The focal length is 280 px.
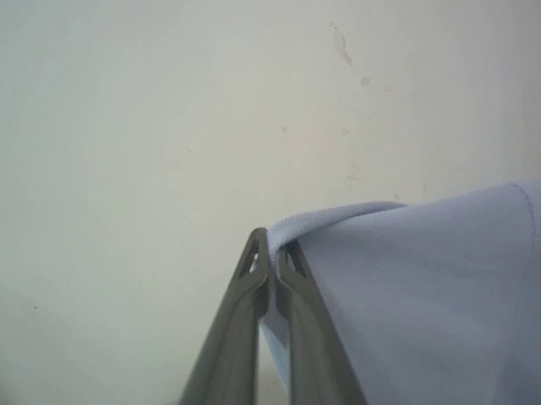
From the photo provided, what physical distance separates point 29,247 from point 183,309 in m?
0.367

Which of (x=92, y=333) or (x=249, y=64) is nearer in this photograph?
(x=249, y=64)

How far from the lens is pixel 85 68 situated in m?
0.534

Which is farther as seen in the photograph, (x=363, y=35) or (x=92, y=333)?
(x=92, y=333)

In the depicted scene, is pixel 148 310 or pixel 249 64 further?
pixel 148 310

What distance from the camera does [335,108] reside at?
54.4cm

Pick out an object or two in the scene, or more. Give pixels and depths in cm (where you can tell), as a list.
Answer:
- pale wall (147, 113): 55.0 cm
- garment (457, 293)

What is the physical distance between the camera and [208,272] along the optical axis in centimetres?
61.3

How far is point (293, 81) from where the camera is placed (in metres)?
0.538

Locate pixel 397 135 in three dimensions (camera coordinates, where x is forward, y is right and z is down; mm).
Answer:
(547, 254, -134)

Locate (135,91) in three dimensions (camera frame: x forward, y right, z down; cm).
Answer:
(54.2, -26.5, -21.7)

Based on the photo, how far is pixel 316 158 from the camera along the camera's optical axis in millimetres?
559

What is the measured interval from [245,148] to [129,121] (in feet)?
0.772

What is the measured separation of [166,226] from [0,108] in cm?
41.7

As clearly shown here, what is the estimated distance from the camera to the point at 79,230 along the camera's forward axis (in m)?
0.603

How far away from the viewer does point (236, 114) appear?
1.804ft

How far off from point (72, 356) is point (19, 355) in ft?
0.458

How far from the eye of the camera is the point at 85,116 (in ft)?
1.819
